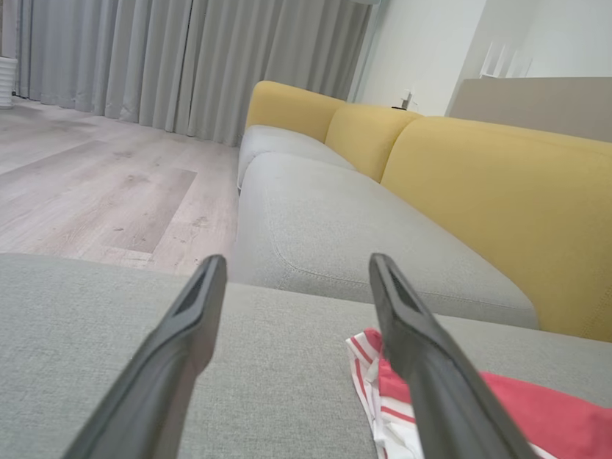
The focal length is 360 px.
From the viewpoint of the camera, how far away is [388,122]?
1.731 metres

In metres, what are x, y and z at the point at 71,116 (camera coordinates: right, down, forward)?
(-1.920, -0.930, 2.869)

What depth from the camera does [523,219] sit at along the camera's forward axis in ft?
2.775

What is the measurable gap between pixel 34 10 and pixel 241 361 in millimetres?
3919

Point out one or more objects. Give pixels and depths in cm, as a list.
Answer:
- garment (561, 414): 26.6 cm

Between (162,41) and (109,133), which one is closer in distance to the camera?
(109,133)

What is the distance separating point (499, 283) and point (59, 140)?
2.417 m

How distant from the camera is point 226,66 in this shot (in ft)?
10.872

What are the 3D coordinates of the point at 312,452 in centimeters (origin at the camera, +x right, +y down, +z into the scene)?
(0.4, 13.8, 21.5)

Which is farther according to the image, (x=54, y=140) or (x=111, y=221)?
(x=54, y=140)

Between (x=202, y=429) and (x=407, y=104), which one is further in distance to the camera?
(x=407, y=104)

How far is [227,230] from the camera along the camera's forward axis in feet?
5.010

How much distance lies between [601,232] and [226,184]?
72.72 inches

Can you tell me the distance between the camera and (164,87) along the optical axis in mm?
3268

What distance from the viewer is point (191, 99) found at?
335.1 cm

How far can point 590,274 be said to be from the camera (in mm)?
674

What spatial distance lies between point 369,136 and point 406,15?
4.274 feet

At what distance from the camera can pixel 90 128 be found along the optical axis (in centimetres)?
263.7
